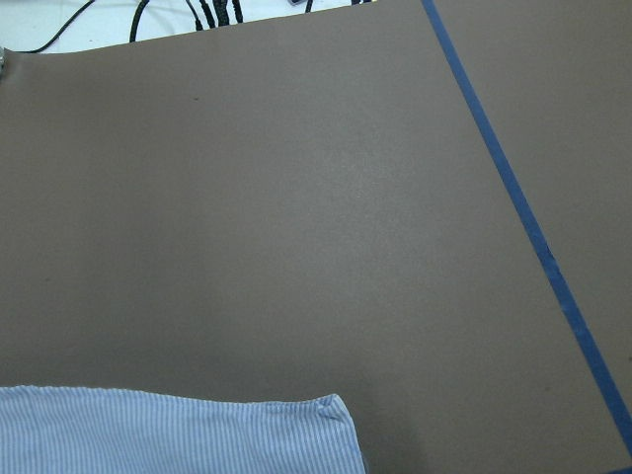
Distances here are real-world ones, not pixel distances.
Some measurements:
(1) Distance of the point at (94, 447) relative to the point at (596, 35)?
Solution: Roughly 48.5 cm.
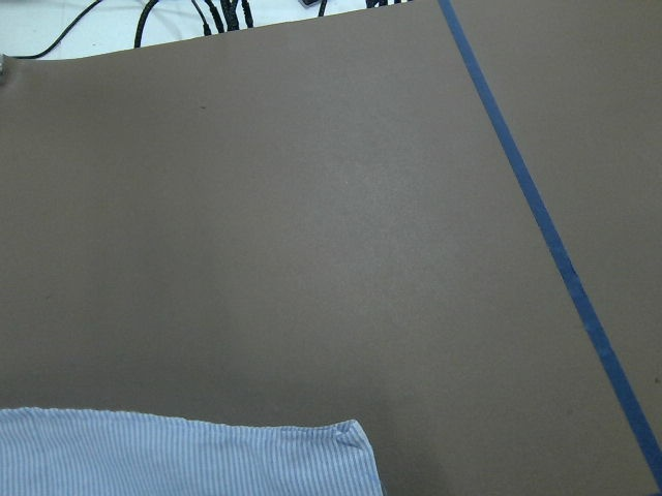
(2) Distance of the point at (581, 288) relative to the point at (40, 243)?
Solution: Roughly 35.4 cm.
